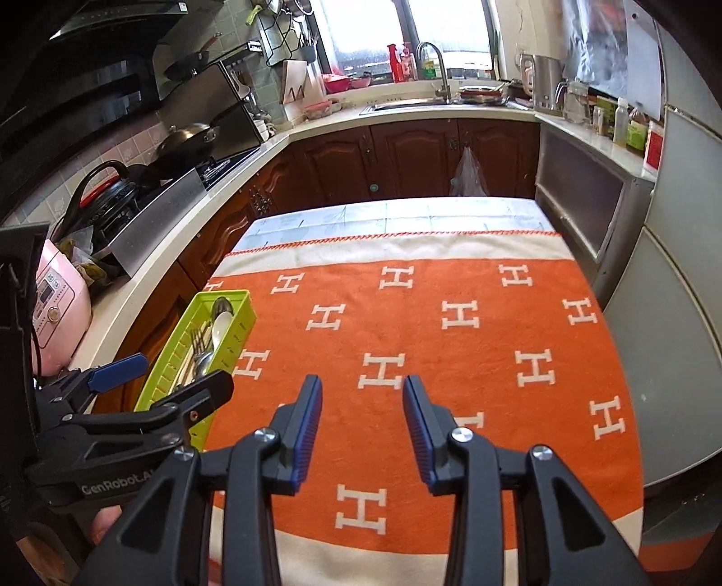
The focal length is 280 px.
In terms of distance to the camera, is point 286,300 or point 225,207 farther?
point 225,207

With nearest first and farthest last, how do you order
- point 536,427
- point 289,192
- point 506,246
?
point 536,427, point 506,246, point 289,192

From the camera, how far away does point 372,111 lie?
1009mm

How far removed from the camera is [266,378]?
0.321 m

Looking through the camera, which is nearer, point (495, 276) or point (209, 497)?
point (209, 497)

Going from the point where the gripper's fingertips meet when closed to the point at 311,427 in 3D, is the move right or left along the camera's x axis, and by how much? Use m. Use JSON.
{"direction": "left", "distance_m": 0.020}

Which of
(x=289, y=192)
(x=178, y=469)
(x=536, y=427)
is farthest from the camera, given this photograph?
(x=289, y=192)

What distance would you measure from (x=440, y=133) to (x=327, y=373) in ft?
3.533

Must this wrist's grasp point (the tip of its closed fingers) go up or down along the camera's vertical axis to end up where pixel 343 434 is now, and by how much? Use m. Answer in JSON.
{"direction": "down", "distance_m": 0.088}

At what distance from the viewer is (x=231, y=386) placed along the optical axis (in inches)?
5.33

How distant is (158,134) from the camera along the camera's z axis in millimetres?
808

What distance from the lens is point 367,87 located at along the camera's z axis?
1198mm

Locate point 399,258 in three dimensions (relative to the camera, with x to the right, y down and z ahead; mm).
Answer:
(57, -80, 419)

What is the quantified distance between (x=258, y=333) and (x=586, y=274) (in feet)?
3.113

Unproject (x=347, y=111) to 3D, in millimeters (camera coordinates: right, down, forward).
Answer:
(-77, -1058, 1180)

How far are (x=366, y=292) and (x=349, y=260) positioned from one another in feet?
0.274

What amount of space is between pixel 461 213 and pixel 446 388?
35.5cm

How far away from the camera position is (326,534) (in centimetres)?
19.0

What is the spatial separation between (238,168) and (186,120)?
0.542 m

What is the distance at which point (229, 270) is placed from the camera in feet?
1.653

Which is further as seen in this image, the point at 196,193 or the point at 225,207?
the point at 225,207

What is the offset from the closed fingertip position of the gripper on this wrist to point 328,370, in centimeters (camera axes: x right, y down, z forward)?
(-4.0, 3.3, 18.5)

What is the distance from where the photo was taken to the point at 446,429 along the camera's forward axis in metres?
0.083

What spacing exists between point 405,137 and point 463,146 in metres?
0.247

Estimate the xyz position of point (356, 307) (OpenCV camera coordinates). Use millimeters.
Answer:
(-7, -5, 370)

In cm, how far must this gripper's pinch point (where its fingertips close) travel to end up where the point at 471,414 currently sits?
17.1

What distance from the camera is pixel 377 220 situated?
1.684 feet
